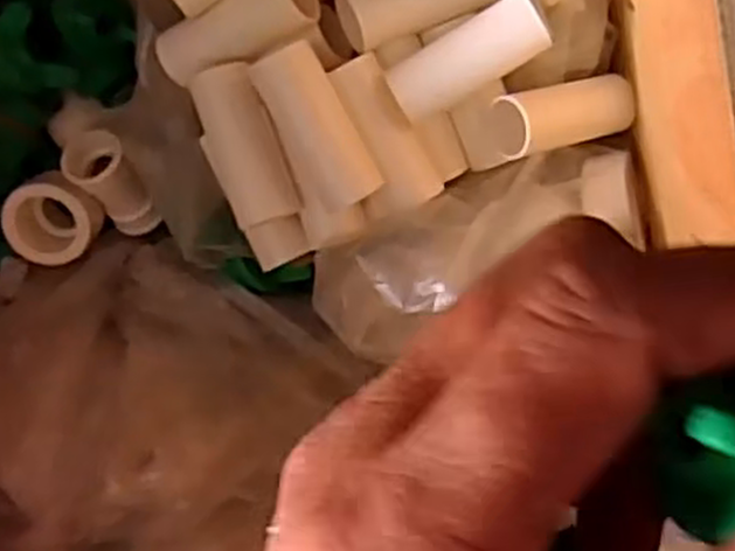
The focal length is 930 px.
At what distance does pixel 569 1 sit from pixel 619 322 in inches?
9.58

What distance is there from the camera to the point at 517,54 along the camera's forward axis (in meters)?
0.311

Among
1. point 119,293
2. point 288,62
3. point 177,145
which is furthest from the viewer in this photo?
point 119,293

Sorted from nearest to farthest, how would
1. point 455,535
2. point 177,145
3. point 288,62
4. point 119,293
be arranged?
point 455,535 < point 288,62 < point 177,145 < point 119,293

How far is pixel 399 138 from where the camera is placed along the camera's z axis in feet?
1.074

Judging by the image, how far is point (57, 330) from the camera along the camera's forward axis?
0.374 m

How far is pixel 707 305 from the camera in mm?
108

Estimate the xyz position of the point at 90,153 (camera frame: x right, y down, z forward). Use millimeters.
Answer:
(-107, -48, 373)

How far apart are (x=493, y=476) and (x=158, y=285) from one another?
0.988 ft

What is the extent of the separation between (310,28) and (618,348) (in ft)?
0.797

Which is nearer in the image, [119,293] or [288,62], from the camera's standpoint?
[288,62]

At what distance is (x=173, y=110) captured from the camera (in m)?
0.346

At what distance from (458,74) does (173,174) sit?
0.114 m

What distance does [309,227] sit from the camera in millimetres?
342

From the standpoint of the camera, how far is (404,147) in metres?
0.329

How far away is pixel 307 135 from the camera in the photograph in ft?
1.046

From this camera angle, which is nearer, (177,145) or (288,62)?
(288,62)

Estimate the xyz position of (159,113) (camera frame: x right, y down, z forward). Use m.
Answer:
(-0.075, -0.059, 0.346)

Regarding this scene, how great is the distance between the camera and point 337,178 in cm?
32.1

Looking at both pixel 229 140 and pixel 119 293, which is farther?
pixel 119 293

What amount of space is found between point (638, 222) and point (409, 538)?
25.6 cm

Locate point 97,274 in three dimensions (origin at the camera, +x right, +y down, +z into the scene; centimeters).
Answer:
(-10.6, -0.1, 38.1)
